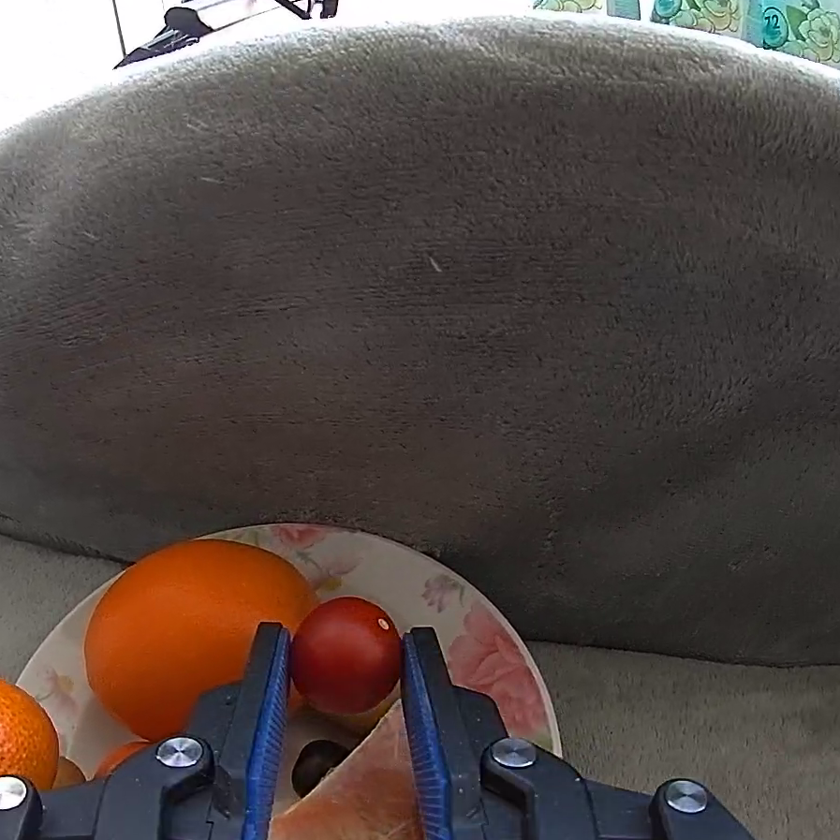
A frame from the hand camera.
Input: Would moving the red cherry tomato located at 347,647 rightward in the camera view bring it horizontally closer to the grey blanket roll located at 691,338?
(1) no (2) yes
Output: (2) yes
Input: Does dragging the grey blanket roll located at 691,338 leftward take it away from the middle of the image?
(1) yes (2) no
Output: (2) no
